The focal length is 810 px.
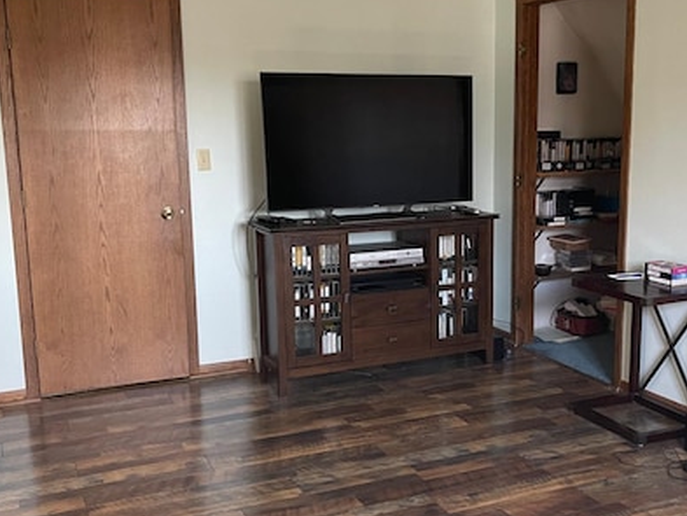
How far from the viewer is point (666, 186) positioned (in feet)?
12.1

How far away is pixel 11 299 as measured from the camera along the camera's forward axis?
4.10 meters

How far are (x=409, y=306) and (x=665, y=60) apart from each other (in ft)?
5.76

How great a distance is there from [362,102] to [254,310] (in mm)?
1286

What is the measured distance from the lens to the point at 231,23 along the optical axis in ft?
14.1

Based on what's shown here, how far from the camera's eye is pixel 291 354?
13.6 ft

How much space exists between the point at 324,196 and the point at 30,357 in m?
1.67

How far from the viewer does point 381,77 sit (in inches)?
169

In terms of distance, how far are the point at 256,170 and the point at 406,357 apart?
1297 millimetres

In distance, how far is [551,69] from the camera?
4.92m

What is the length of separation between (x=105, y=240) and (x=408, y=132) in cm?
167

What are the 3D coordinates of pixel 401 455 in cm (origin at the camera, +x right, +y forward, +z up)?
(24, 335, -82)

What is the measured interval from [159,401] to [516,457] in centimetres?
182

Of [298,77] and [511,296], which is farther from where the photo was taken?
[511,296]

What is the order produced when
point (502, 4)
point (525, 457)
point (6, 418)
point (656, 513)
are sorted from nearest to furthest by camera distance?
point (656, 513)
point (525, 457)
point (6, 418)
point (502, 4)

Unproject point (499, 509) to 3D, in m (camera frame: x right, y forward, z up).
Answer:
(0.55, 2.86, -0.89)

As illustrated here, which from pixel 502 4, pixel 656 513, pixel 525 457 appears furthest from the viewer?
pixel 502 4

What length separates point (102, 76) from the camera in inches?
161

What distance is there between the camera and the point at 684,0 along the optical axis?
3515 mm

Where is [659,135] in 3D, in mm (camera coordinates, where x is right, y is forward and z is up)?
(1477, 3715, 572)

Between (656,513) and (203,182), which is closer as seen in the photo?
(656,513)

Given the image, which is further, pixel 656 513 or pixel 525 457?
pixel 525 457

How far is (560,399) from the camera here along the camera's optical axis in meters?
3.96
